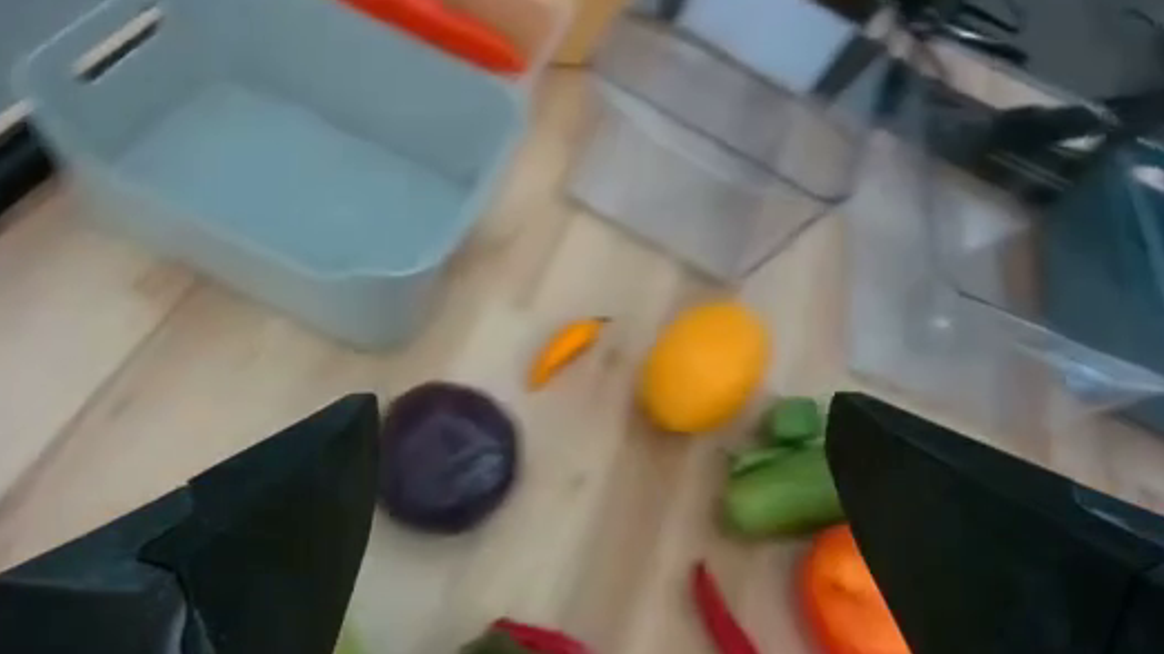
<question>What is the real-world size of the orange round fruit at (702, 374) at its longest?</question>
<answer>around 7.7cm</answer>
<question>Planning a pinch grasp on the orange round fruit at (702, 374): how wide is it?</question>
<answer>Around 5.3cm across.</answer>
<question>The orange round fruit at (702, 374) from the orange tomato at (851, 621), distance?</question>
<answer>roughly 12.3cm</answer>
